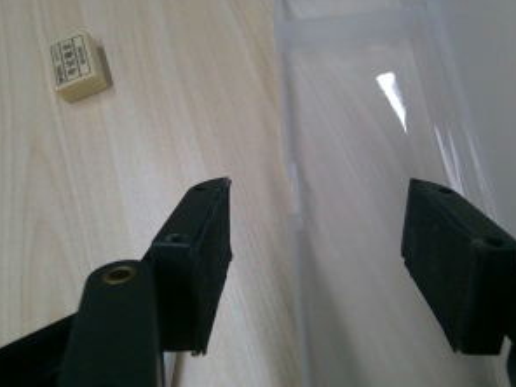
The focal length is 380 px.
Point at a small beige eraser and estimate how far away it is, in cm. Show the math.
Pixel: (79, 70)
Edges: (66, 38), (86, 96)
Size in the image = sqrt((86 - 66)**2 + (96 - 38)**2) = 61 px
Physical size ~ 3.3 cm
Distance from the camera = focal length * physical size / size in the image = 380 * 3.3 / 61 = 20.6 cm
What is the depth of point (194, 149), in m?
0.18
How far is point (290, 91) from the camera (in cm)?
18.8
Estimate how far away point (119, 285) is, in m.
0.06
